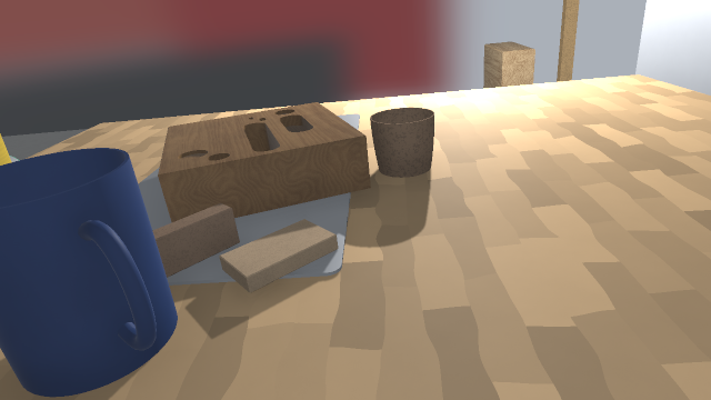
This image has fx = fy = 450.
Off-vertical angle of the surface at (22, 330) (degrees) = 1°
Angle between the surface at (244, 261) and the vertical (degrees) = 90°
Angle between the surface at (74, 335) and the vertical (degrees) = 1°
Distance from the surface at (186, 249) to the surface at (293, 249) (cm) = 9.1 centimeters
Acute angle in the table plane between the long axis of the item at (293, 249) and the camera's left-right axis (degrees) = 40°
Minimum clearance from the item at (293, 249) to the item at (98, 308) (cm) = 4.5 centimeters
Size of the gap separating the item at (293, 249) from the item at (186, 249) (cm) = 2.9 centimeters
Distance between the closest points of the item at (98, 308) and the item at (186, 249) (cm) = 1.2 centimeters
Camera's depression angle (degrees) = 24°
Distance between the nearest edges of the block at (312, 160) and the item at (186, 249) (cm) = 4.0 centimeters
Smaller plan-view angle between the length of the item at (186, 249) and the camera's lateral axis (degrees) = 45°
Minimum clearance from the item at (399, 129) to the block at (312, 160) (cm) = 2.3 centimeters
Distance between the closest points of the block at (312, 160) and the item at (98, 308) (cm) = 10.1 centimeters
